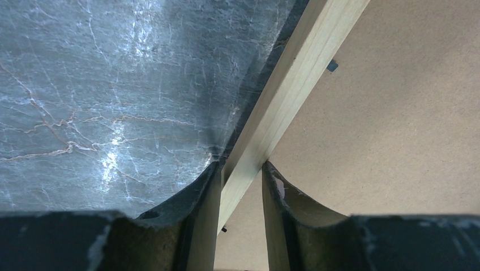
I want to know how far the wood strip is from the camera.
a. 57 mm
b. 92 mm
b
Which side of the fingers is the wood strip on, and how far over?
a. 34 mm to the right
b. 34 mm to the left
a
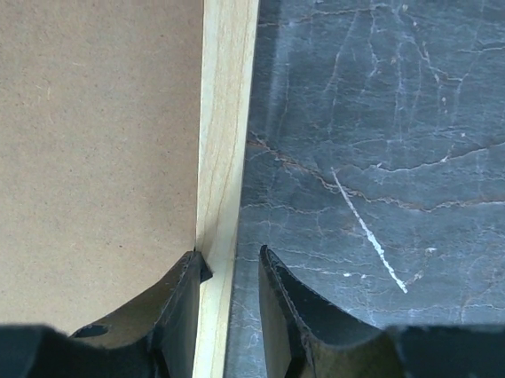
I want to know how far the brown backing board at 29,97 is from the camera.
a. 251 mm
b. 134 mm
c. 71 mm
b
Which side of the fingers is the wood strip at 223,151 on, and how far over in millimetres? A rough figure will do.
2 mm to the left
